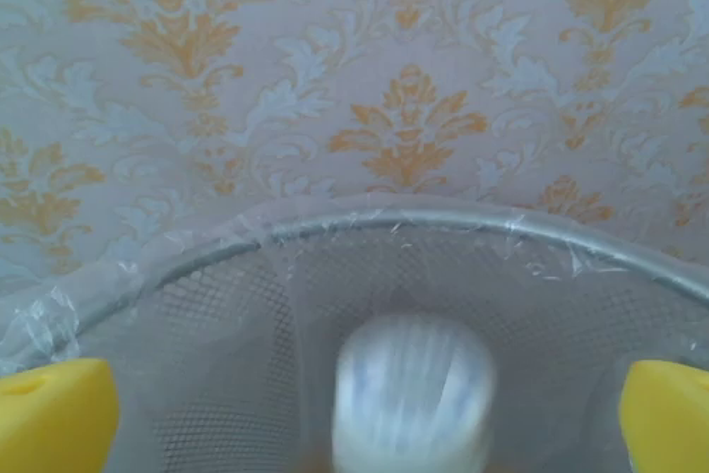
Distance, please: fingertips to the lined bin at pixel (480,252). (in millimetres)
96
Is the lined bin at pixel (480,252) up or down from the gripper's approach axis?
down
